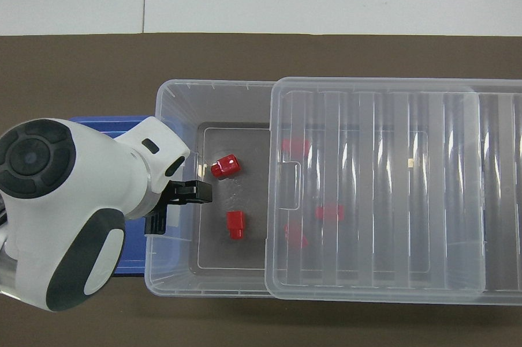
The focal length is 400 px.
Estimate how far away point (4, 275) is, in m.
0.34
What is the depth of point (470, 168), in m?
0.69
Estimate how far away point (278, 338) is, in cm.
82.6
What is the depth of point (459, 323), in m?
0.83
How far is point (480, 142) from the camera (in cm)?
69.8
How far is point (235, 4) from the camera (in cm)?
91.4
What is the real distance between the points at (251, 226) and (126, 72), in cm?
44.7
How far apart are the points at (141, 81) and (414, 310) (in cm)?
78.2
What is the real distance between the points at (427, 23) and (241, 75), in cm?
44.0
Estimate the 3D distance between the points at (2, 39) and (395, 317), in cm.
108.9
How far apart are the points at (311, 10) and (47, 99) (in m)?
0.63
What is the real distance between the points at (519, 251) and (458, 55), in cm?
47.5
